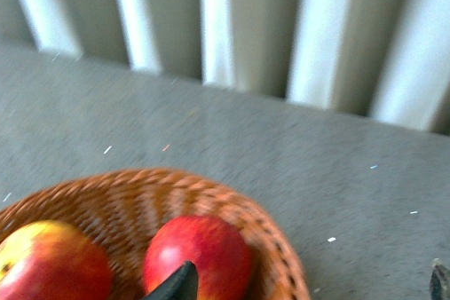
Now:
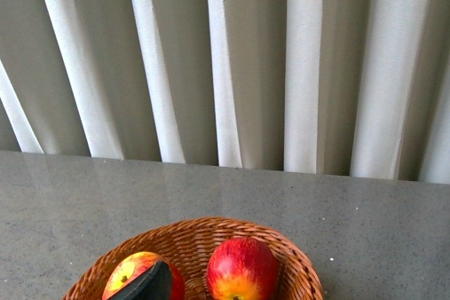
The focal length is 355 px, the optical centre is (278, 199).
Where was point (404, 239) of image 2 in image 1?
[430, 220]
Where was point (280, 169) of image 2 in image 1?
[283, 96]
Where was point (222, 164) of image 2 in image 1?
[208, 80]
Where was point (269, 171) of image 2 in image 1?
[267, 99]
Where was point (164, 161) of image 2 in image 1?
[134, 65]
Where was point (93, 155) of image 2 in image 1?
[41, 46]
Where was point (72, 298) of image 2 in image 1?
out of view
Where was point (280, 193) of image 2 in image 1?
[278, 132]
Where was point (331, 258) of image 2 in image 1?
[331, 238]
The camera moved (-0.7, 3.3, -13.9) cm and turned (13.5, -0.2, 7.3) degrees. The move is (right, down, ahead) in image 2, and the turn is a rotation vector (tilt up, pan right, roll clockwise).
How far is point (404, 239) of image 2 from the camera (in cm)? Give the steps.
Match in image 1: (430, 220)
Lens distortion: small
Without the rotation = (430, 220) rotated by (-13.5, 0.2, -7.3) degrees = (444, 286)
Disparity in y = 286 - 239 = 47 px
Pixels from centre = 286 - 199 = 87 px
Depth = (focal length * move down - pixels from centre * move ahead) / disparity = (355 * 3.3 - 87 * (-13.9)) / 47 = (1171.5 - (-1209.3)) / 47 = 2380.8 / 47 = 50.7 cm
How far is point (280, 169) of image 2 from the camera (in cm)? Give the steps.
Match in image 1: (283, 96)
Lens distortion: small
Without the rotation = (283, 96) rotated by (-13.5, 0.2, -7.3) degrees = (277, 182)
Disparity in y = 182 - 169 = 13 px
Pixels from centre = 182 - 199 = -17 px
Depth = (focal length * move down - pixels from centre * move ahead) / disparity = (355 * 3.3 - (-17) * (-13.9)) / 13 = (1171.5 - 236.3) / 13 = 935.2 / 13 = 71.9 cm
